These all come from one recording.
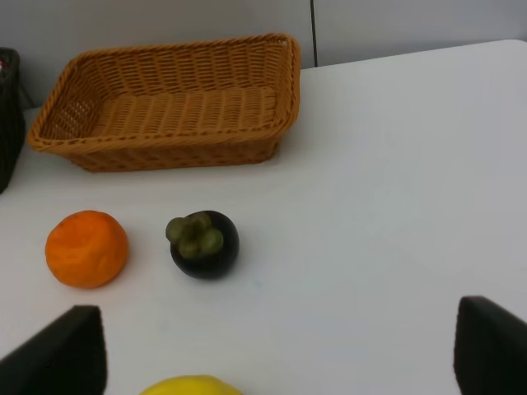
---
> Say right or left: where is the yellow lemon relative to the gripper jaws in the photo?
Left.
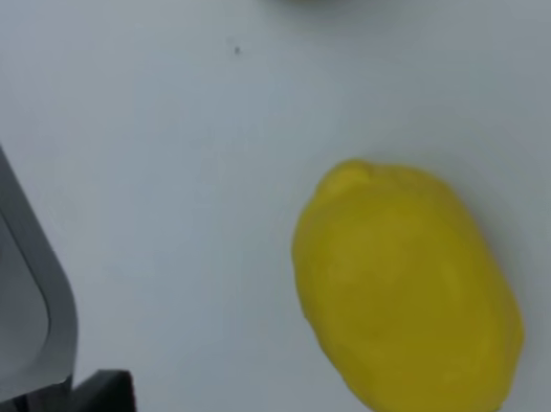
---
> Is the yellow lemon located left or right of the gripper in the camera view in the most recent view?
Right.
